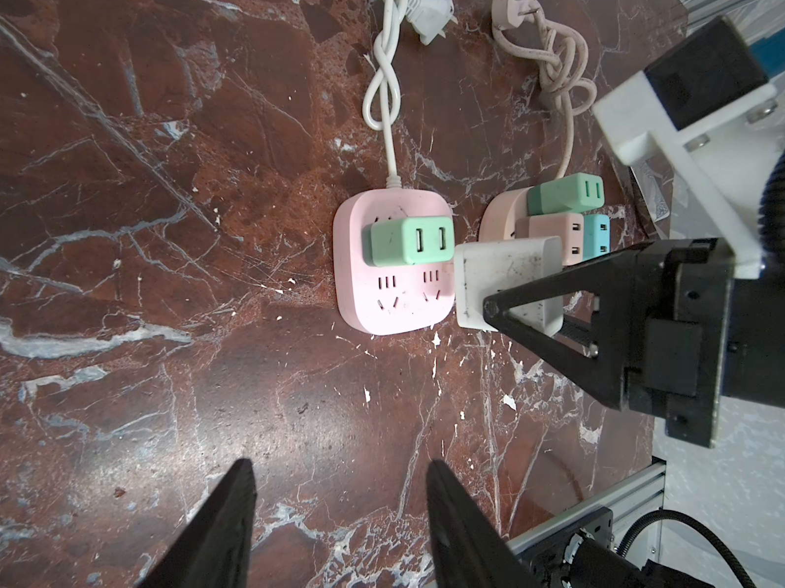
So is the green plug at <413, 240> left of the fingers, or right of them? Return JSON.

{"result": "right"}

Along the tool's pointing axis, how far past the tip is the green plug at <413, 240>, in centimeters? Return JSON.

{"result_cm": 12.0}

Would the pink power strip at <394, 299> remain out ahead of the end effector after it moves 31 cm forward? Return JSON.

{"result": false}

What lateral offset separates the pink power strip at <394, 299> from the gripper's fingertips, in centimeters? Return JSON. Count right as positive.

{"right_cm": 3.8}

